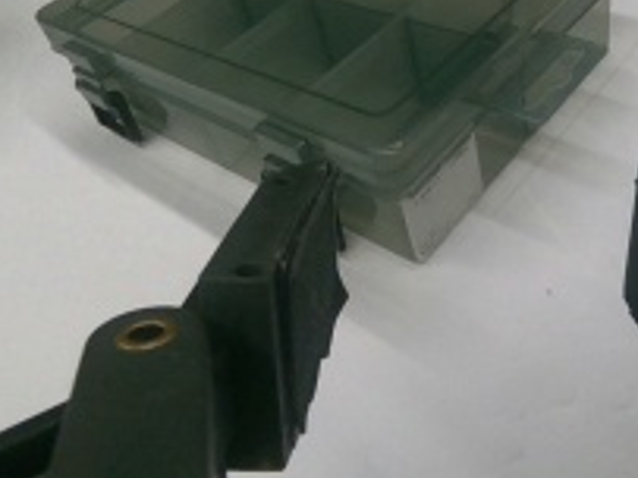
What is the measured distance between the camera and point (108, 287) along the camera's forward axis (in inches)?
9.69

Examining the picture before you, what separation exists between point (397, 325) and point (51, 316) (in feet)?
0.391

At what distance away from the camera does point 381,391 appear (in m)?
0.187

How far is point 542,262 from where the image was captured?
0.198 m

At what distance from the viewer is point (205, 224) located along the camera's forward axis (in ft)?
0.830

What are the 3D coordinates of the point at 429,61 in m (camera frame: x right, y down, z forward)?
(0.039, -0.062, 0.234)

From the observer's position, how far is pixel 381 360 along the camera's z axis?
19.4cm

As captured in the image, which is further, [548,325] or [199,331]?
[548,325]

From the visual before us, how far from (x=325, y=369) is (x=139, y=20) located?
17.5 centimetres

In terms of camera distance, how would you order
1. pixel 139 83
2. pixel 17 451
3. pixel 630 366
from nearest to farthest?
pixel 17 451 → pixel 630 366 → pixel 139 83

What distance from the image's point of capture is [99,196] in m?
0.282

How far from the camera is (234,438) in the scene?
7.9 cm

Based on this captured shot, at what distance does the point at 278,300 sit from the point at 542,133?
0.600 ft

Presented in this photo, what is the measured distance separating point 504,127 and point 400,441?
0.102 meters

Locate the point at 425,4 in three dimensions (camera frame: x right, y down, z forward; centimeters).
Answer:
(3.8, -8.4, 23.7)

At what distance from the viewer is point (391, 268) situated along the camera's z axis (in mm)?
214

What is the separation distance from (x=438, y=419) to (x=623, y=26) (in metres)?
0.183

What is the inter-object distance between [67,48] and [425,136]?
162 mm

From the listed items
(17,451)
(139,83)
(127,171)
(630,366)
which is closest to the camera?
(17,451)

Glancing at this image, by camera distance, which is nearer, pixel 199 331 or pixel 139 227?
pixel 199 331

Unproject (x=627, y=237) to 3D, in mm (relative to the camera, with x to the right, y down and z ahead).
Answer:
(93, 0, 195)

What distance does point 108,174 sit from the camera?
29.0 cm
